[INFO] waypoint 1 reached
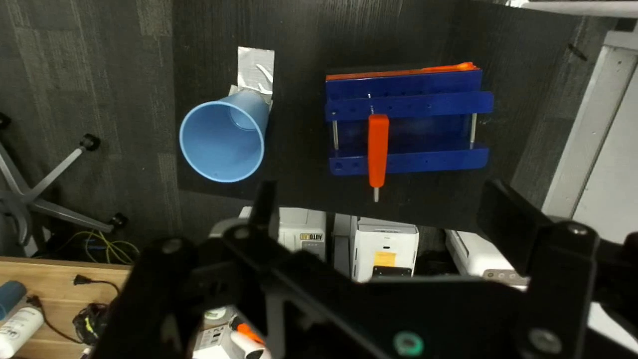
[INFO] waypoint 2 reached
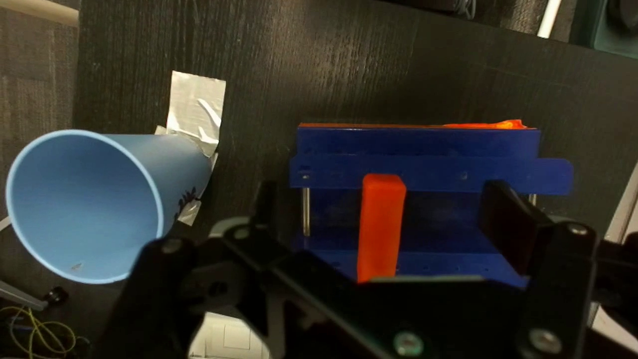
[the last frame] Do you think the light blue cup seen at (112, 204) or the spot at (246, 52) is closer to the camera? the light blue cup seen at (112, 204)
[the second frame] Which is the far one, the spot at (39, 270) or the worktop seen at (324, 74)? the spot at (39, 270)
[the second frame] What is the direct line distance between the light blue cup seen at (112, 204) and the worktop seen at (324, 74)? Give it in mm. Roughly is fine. around 213 mm
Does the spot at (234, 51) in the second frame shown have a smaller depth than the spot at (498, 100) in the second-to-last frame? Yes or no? yes
